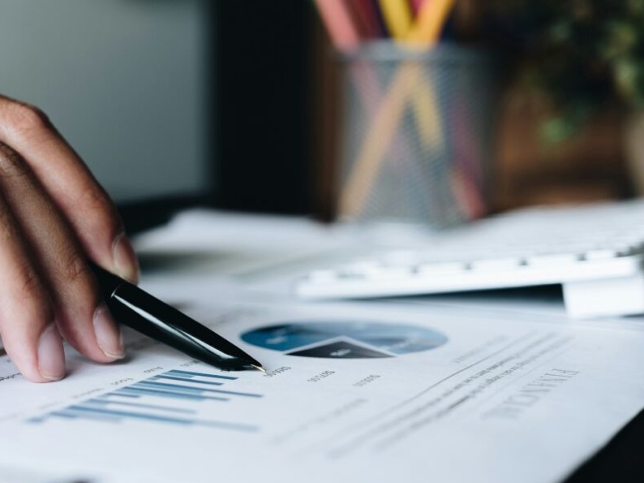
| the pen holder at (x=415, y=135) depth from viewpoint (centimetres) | 74 |
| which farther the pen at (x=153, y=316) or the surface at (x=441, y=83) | surface at (x=441, y=83) |
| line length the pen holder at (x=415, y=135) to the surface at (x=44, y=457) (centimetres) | 47 |
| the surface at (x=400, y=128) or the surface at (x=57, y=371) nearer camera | surface at (x=57, y=371) |
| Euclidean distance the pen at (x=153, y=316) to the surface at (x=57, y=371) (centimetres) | 4 |
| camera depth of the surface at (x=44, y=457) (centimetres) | 31 |
